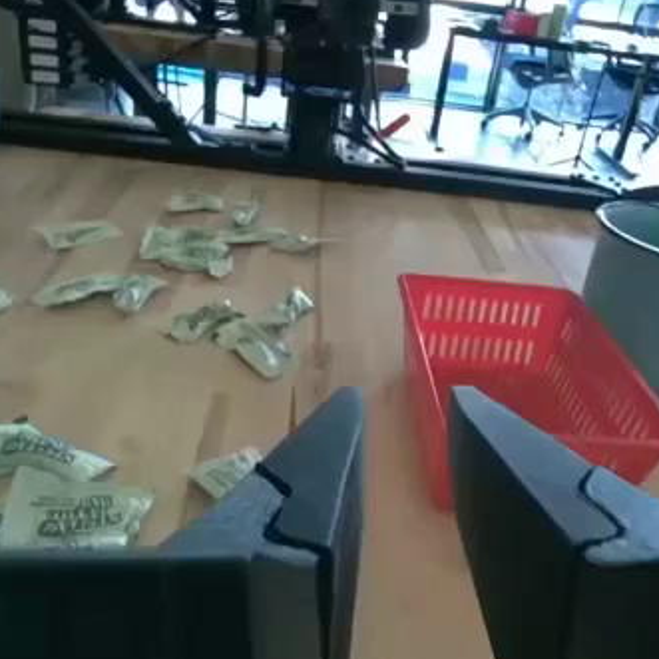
- forward distance from the jaw tips along the tool axis to the red basket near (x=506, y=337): 0.28m.
- L/R of the red basket w.r.t. gripper: Right.
